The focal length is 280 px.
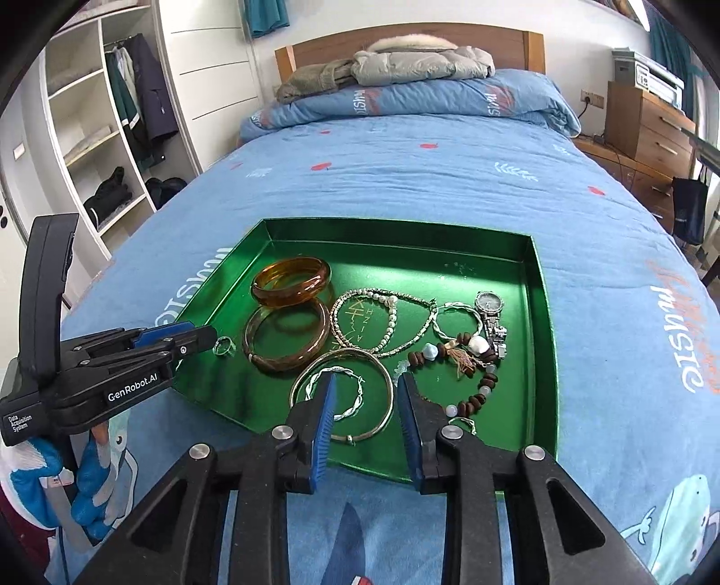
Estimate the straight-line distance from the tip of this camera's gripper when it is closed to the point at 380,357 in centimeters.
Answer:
6.8

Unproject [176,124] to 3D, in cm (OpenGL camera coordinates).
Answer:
(-98.5, 94.1, -94.1)

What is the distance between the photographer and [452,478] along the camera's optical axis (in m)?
0.06

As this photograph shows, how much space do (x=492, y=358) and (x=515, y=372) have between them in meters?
0.02

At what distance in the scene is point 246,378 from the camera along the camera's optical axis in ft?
0.66

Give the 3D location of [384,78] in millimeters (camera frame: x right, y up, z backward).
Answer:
(70, 923, -841)

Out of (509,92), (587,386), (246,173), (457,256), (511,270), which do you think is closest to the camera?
(587,386)

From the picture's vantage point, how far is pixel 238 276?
28.4 centimetres

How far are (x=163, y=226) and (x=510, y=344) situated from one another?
0.70 m

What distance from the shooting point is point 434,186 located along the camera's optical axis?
0.39 m

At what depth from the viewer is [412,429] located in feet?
0.27

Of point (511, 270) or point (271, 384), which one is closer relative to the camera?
point (271, 384)

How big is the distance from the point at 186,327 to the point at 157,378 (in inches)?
3.76

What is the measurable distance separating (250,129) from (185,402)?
1.35 meters

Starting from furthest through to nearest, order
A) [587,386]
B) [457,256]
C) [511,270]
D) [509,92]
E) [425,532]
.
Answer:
1. [509,92]
2. [457,256]
3. [511,270]
4. [587,386]
5. [425,532]

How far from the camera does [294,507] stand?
132mm

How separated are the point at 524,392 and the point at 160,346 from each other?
9.30 inches

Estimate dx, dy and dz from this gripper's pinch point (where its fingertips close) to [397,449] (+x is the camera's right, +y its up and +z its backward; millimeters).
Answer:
(18, -50, -23)

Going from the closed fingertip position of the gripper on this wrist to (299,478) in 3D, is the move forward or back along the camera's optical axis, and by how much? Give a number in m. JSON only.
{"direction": "back", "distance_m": 0.065}

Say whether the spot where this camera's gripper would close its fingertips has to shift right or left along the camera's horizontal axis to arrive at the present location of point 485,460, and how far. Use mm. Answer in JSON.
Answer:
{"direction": "right", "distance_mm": 32}

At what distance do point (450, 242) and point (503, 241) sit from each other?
5.3 cm

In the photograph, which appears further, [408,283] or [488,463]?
[408,283]

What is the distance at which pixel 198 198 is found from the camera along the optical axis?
1.872 ft

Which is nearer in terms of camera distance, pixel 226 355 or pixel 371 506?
pixel 371 506

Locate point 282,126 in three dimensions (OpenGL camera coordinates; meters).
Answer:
(-0.396, 0.845, -1.057)

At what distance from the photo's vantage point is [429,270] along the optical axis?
0.829ft

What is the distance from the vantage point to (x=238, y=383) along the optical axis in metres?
0.20
